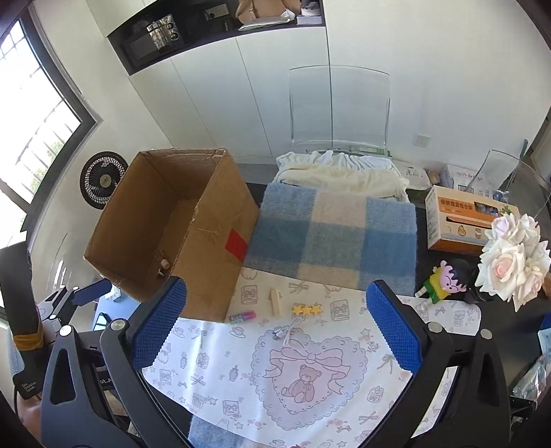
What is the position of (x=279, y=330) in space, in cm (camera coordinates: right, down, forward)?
(0.8, 21.3, 39.6)

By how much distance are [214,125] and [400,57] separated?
120.2 centimetres

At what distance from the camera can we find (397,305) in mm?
83

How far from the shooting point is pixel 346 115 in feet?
3.026

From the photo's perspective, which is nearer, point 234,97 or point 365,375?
point 365,375

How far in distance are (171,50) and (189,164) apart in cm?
103.7

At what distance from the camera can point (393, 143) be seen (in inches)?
43.26

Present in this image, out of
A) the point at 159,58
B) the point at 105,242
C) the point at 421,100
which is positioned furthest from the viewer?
the point at 159,58

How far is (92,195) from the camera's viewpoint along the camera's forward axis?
611 mm

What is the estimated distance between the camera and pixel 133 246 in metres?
0.465

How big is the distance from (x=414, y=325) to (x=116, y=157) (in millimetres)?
934

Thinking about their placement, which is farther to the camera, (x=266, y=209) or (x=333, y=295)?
(x=266, y=209)

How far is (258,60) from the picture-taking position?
847mm

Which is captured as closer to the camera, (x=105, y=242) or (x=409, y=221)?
(x=105, y=242)

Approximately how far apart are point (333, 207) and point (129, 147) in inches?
56.14

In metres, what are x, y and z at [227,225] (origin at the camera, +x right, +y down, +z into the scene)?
(-0.089, 0.004, 0.393)

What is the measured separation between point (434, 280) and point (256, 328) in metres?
0.392

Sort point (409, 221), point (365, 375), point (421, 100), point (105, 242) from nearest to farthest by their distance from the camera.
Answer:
point (365, 375)
point (105, 242)
point (409, 221)
point (421, 100)

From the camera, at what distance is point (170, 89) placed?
3.498 ft

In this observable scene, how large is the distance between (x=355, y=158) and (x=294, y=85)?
430 millimetres

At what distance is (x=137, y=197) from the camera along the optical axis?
46.3cm

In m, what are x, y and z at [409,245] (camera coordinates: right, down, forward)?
(0.306, 0.050, 0.425)

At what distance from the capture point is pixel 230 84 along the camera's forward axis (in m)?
1.012
